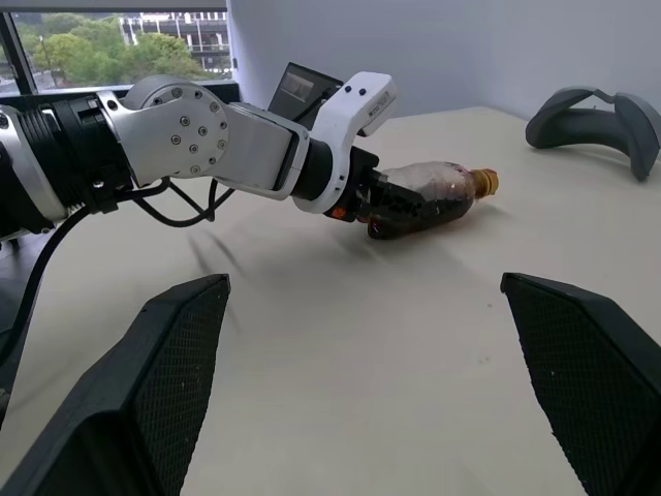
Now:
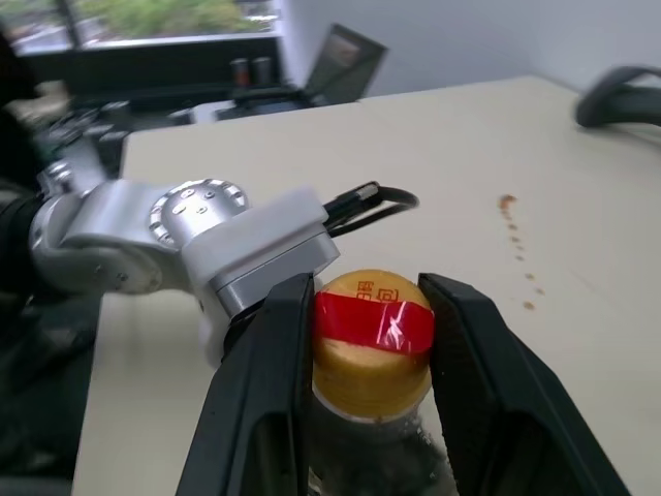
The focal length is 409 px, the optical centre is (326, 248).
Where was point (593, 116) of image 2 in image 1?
[542, 134]
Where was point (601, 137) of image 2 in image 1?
[554, 156]
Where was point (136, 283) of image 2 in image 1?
moved
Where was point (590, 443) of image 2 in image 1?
on the gripper
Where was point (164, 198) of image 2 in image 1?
moved
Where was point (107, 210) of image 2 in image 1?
moved
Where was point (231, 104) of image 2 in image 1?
hidden
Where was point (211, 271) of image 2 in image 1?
moved
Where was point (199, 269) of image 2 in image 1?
moved
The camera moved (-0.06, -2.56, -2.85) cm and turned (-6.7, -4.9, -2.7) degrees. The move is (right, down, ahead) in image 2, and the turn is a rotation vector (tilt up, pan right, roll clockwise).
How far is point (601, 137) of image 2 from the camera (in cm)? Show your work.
In image 1: (554, 156)
Lens distortion: small
Corrected for the turn = (554, 156) rotated by (6.7, 4.9, 2.7) degrees = (617, 110)
Parallax in y = 110 − 137 = -27 px
Pixels from centre = 110 − 248 = -138 px
Depth = (focal length × move down − pixels from centre × move ahead) ÷ parallax = (409 × (-2.56) − (-138) × (-2.85)) ÷ (-27) = (-1047.04 − 393.3) ÷ (-27) = -1440.34 ÷ (-27) = 53.3 cm
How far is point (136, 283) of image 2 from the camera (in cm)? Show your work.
In image 1: it moved, so can't triangulate
Estimated depth ≈ 22.3 cm
